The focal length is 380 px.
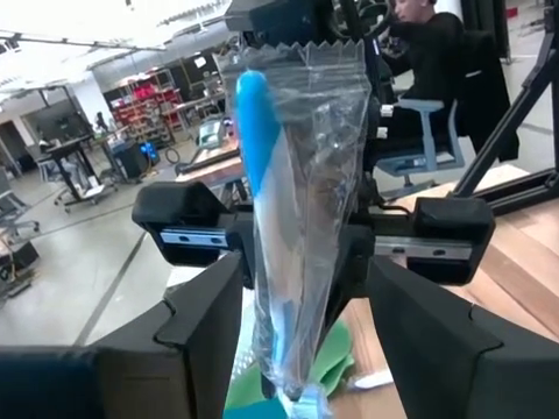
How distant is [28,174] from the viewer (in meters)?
5.382

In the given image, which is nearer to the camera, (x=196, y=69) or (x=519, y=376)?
(x=519, y=376)

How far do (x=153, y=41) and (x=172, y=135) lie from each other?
1.333 m

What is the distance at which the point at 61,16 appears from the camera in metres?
4.768

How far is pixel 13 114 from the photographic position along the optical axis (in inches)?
200.61

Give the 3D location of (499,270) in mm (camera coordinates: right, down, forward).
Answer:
(304, 85, 523)

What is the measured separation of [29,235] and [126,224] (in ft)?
5.277

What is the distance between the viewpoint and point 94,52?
512.3 centimetres

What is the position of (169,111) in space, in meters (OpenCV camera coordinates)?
(-1.655, -1.477, 5.639)

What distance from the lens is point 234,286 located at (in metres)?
0.090

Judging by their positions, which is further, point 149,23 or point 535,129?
point 149,23

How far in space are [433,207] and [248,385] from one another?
0.370 metres

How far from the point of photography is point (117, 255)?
149.95 inches

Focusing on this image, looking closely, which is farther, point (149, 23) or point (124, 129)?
point (124, 129)

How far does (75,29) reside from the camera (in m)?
4.877

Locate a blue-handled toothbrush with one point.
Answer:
(262, 175)

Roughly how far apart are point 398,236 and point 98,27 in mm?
5879

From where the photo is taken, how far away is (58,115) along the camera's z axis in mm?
5272
